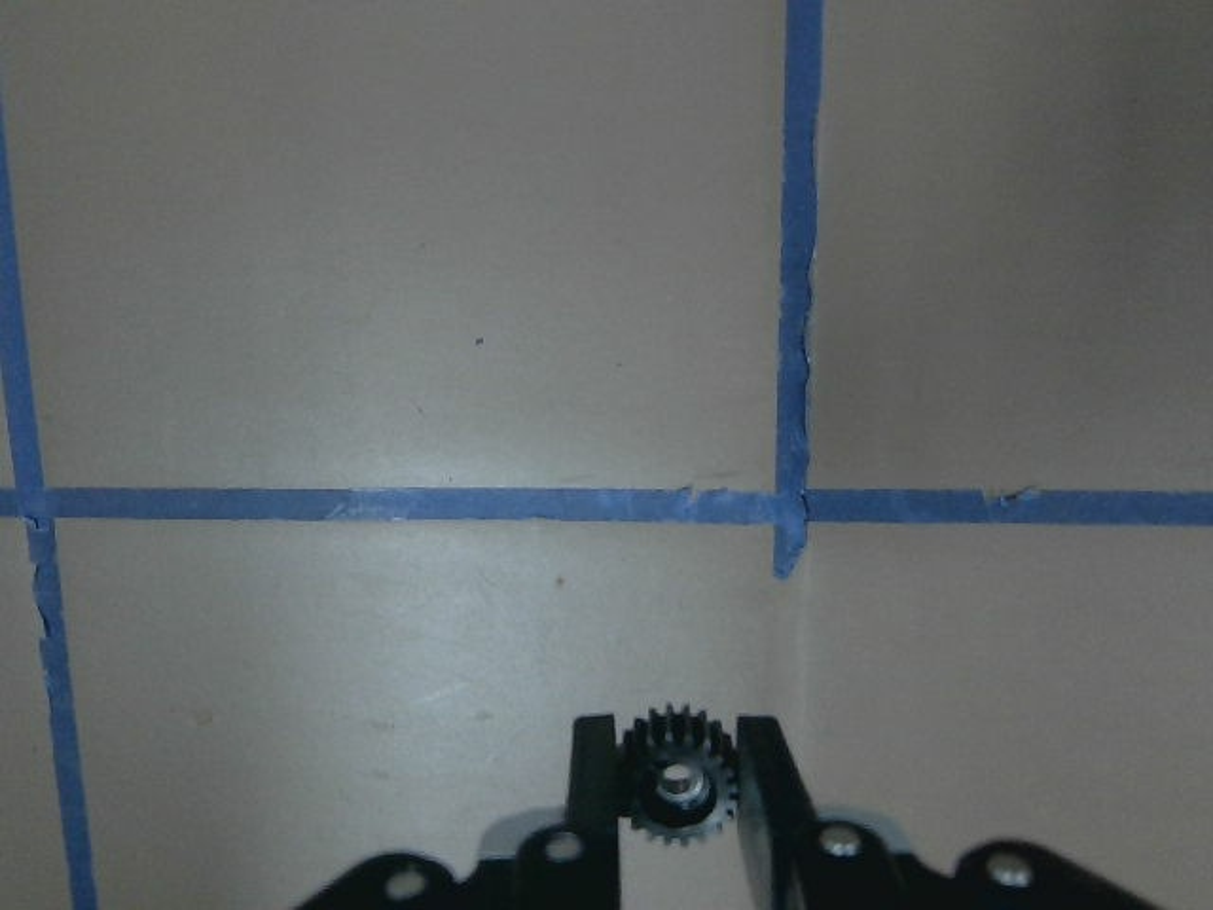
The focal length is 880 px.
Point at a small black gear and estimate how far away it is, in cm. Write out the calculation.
Pixel: (679, 759)
Edges: (679, 711), (679, 840)
Span in pixels = 840 − 711 = 129 px
Real span ≈ 2.1 cm
Depth = focal length × real span ÷ span in pixels = 880 × 2.1 ÷ 129 = 14.3 cm
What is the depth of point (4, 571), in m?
0.293
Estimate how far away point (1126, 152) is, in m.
0.239
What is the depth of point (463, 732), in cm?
28.6
